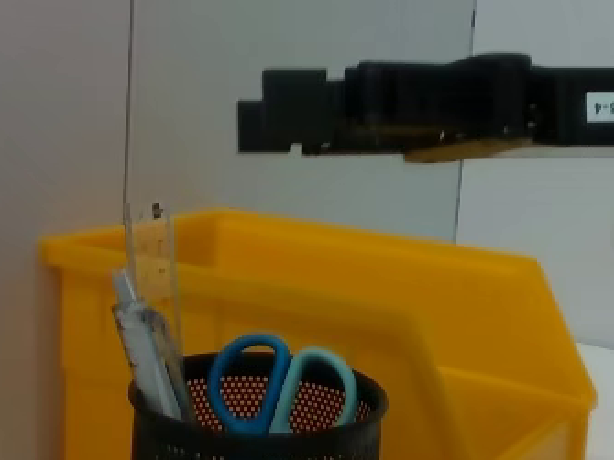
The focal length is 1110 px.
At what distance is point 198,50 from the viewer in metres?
0.576

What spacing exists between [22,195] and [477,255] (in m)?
0.213

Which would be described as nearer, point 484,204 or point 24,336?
point 24,336

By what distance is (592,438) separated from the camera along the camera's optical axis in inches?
25.64

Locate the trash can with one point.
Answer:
(462, 319)

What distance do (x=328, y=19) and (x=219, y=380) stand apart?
34.5 cm

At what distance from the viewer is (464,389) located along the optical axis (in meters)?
0.537

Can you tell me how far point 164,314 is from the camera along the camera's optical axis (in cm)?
37.4

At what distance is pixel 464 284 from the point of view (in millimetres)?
536

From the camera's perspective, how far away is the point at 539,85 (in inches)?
14.77

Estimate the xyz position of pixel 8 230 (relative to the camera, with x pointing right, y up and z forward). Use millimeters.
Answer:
(-128, 0, 481)

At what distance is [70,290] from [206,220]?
0.114 m

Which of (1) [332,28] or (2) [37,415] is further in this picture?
(1) [332,28]

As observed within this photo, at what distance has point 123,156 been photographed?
0.538 meters

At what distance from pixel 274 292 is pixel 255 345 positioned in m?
0.050

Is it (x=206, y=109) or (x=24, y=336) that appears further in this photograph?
(x=206, y=109)

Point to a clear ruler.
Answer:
(158, 273)

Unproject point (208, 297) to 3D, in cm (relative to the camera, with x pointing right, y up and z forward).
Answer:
(-4.0, -2.8, 45.5)

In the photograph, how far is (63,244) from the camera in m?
0.492
